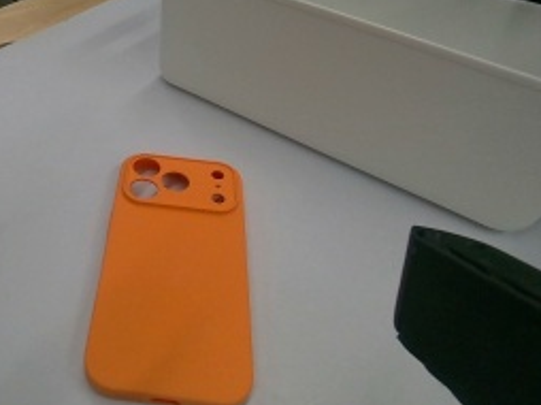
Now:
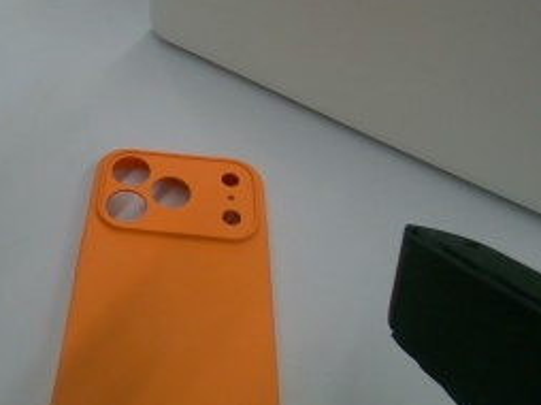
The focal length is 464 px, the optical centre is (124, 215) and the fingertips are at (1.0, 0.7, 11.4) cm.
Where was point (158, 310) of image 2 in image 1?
[167, 255]
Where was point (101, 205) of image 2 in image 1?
[126, 188]
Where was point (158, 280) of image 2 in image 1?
[167, 236]
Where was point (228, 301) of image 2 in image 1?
[216, 250]
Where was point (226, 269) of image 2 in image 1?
[214, 230]
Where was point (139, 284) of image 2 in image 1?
[154, 238]
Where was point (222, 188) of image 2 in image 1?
[212, 180]
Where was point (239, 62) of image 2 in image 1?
[225, 99]
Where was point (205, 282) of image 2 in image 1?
[199, 238]
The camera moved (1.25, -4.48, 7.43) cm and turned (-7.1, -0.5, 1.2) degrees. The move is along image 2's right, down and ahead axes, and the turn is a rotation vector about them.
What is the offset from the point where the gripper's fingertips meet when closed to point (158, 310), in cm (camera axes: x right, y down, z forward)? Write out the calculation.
Match in image 1: (167, 255)
Lens distortion: small
With the camera's turn undone = (167, 255) rotated by (7.1, 0.5, -1.2) degrees = (171, 196)
Parallax in y = 196 − 310 = -114 px
Pixels from centre = 196 − 215 = -19 px
Depth = (focal length × move down − pixels from centre × move ahead) / parallax = (464 × (-4.48) − (-19) × 7.43) / (-114) = (-2078.72 − (-141.17)) / (-114) = -1937.55 / (-114) = 17.0 cm
Right of the camera = (x − centre x) × depth / focal length = (158 − 124) × 17.0 / 464 = 1.2 cm
Down from the camera = (y − centre y) × depth / focal length = (310 − 215) × 17.0 / 464 = 3.5 cm
From the fingertips = (right, down, depth) − fingertips = (1.2, 3.5, 17.0) − (1.0, 0.7, 11.4) = (0.2, 2.8, 5.6) cm
Between the fingers? no
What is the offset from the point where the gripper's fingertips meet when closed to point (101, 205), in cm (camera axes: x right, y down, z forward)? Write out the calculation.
Match in image 1: (126, 188)
Lens distortion: small
With the camera's turn undone = (126, 188) rotated by (7.1, 0.5, -1.2) degrees = (129, 130)
Parallax in y = 130 − 205 = -75 px
Pixels from centre = 130 − 215 = -85 px
Depth = (focal length × move down − pixels from centre × move ahead) / parallax = (464 × (-4.48) − (-85) × 7.43) / (-75) = (-2078.72 − (-631.55)) / (-75) = -1447.17 / (-75) = 19.3 cm
Right of the camera = (x − centre x) × depth / focal length = (101 − 124) × 19.3 / 464 = -1.0 cm
Down from the camera = (y − centre y) × depth / focal length = (205 − 215) × 19.3 / 464 = -0.4 cm
From the fingertips = (right, down, depth) − fingertips = (-1.0, -0.4, 19.3) − (1.0, 0.7, 11.4) = (-2.0, -1.1, 7.9) cm
Between the fingers? no
